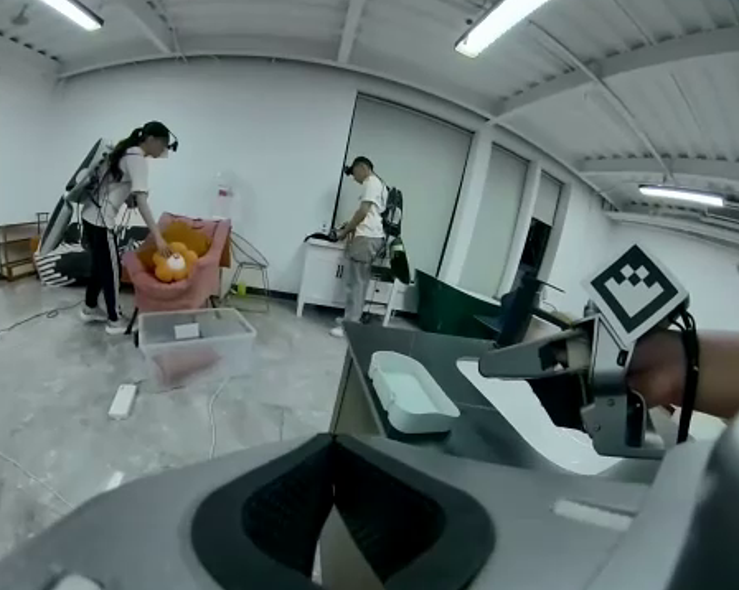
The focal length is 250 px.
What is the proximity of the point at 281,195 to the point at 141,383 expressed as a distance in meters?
2.246

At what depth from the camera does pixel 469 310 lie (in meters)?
2.513

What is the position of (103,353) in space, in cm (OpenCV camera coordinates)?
(-163.3, 33.7, 99.5)

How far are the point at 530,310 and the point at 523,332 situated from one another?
5.2cm

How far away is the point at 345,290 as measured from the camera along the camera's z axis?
248.2cm

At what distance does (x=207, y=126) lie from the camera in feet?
6.870

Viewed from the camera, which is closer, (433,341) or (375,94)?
(433,341)

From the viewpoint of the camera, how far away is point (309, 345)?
6.226 ft

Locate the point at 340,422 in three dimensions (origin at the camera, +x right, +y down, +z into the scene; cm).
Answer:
(-5.5, 26.6, 47.5)

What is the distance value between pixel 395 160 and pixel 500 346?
289.9 cm

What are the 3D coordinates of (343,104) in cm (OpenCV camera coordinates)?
(-22.3, -216.2, 246.4)

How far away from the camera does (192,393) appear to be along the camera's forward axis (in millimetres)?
1029

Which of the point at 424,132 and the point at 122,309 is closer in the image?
the point at 122,309

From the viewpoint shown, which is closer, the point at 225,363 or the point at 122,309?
the point at 225,363

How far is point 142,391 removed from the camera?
35.27 inches

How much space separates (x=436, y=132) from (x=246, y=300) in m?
3.080

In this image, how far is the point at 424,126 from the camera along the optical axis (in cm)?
284.9

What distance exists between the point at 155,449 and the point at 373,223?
205.6 centimetres

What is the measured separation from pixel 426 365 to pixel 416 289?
8.909ft

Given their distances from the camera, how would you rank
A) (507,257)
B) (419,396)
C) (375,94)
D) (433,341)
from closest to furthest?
(419,396), (433,341), (375,94), (507,257)

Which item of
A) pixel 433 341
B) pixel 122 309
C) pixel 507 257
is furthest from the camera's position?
pixel 507 257

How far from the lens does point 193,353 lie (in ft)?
3.409

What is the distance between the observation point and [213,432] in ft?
2.823
